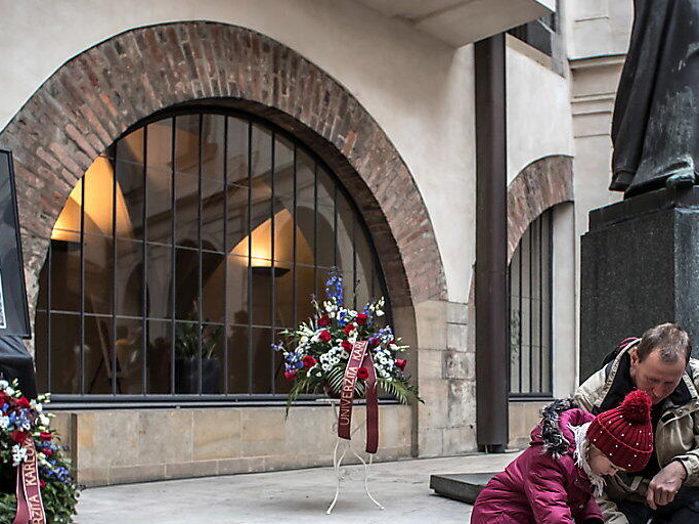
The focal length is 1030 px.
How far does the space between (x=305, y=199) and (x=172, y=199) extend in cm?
177

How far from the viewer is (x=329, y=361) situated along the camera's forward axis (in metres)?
7.26

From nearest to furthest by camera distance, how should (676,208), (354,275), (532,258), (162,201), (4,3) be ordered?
(676,208), (4,3), (162,201), (354,275), (532,258)

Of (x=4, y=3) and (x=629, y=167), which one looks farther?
(x=4, y=3)

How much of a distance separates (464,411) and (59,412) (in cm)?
515

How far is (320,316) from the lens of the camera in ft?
24.4

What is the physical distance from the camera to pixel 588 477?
3.43m

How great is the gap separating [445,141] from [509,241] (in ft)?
5.29

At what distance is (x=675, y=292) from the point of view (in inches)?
212

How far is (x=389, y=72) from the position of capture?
11312 millimetres

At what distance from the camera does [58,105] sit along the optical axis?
8187 mm

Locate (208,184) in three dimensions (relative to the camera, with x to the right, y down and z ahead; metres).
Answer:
(-1.34, -0.73, 9.81)

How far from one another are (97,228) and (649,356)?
20.8 feet

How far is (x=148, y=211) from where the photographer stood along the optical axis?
929cm

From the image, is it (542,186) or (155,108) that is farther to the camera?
(542,186)

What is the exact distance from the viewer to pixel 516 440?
41.8 feet

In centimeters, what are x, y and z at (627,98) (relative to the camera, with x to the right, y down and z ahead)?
(172, -101, 630)

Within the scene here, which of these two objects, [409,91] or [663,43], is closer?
[663,43]

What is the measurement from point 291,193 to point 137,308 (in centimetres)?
223

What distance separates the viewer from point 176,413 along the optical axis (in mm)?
9139

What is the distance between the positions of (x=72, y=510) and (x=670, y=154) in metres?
3.90

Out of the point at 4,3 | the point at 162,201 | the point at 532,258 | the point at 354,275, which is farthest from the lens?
the point at 532,258

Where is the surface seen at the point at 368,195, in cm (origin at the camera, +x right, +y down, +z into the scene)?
(21, -71, 1114)
